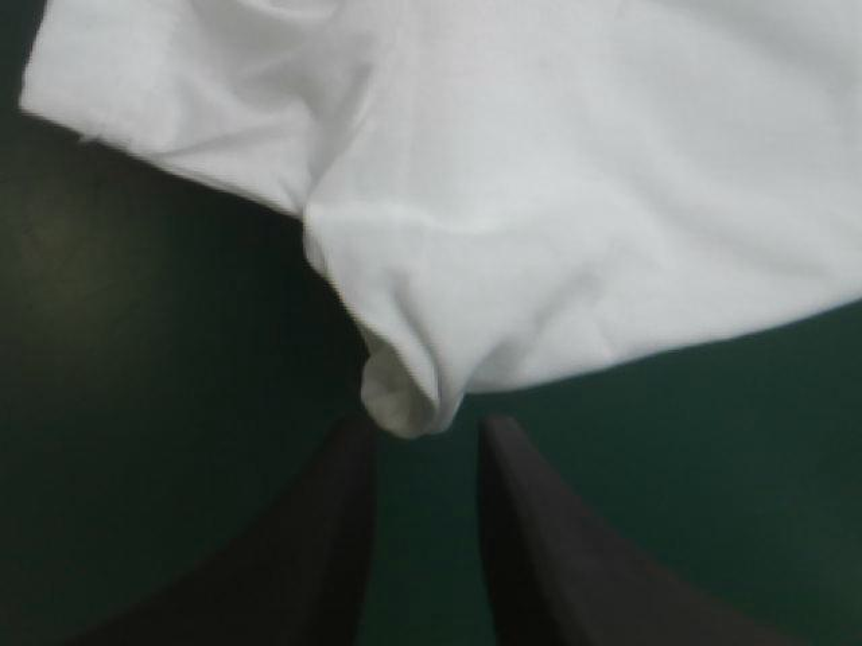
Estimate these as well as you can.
How far is the T-shirt at (403,392) beyond where the jaws currently end, along the gripper axis in centimetres? No need to be exact.

5

